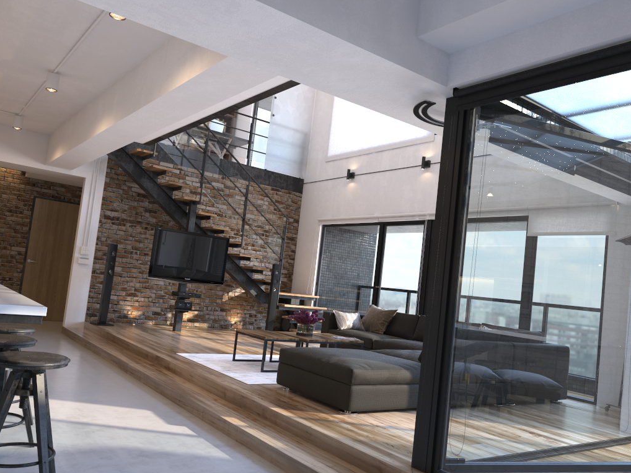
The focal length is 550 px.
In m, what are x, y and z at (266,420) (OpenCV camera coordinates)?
(-0.36, 1.33, 3.97)

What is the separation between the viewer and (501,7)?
2468 millimetres

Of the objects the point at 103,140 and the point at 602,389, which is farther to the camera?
the point at 103,140

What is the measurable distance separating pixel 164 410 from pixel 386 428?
1.79 meters

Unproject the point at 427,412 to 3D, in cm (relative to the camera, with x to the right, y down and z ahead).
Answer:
(60, 94, 291)

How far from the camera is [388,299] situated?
845 cm

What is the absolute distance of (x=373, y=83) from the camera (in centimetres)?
304

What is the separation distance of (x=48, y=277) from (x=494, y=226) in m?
8.83

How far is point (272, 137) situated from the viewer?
401 inches

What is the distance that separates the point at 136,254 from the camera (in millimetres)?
8762

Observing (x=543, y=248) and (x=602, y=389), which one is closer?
(x=602, y=389)

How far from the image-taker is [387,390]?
13.7ft

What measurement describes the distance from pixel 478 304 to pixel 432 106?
1.23 m

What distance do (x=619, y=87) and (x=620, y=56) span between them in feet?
0.47

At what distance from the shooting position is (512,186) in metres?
2.74

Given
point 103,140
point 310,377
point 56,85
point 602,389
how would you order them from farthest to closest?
point 103,140 > point 56,85 > point 310,377 > point 602,389

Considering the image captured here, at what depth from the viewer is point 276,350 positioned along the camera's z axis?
7312 millimetres

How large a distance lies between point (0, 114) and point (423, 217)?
5855 millimetres

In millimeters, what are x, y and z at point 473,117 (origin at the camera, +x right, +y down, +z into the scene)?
(860, -647, 3006)

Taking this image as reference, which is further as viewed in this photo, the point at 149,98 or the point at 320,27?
the point at 149,98

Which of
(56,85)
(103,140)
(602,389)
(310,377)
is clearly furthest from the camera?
(103,140)

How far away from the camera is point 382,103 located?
3327 mm

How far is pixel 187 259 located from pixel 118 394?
369 centimetres
